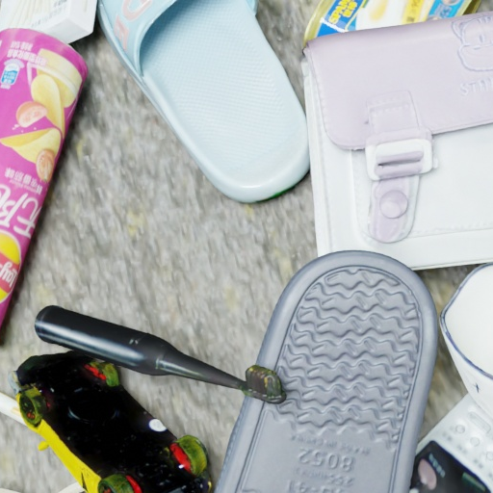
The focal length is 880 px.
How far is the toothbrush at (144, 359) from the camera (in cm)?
52.2
